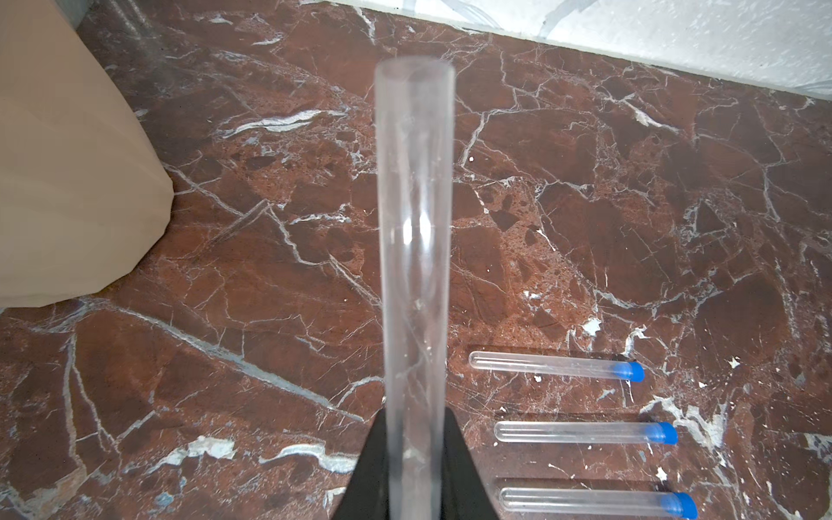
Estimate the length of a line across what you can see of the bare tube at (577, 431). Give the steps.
True size ≈ 16.0 cm
Edges: (494, 431), (677, 433)
Size in the image = √((677 − 494)² + (433 − 431)²) = 183 px
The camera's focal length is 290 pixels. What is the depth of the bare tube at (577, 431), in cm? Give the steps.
Distance = focal length × true size ÷ size in the image = 290 × 16.0 ÷ 183 = 25.4 cm
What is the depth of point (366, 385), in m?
0.239
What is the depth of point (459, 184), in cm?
31.5
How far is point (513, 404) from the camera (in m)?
0.253
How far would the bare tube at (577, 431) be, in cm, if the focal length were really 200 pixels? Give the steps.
Distance = focal length × true size ÷ size in the image = 200 × 16.0 ÷ 183 = 17.5 cm
